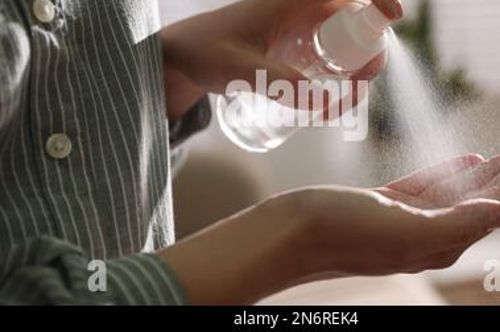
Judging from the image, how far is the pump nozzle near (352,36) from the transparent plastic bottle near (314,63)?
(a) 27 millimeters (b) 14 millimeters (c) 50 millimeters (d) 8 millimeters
c
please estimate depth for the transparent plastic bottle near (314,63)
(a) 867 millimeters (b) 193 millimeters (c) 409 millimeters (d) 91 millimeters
a
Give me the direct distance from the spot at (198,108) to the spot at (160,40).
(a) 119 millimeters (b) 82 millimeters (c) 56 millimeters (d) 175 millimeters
b
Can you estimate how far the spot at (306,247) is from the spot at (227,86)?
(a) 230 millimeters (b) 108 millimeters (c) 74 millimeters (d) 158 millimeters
a
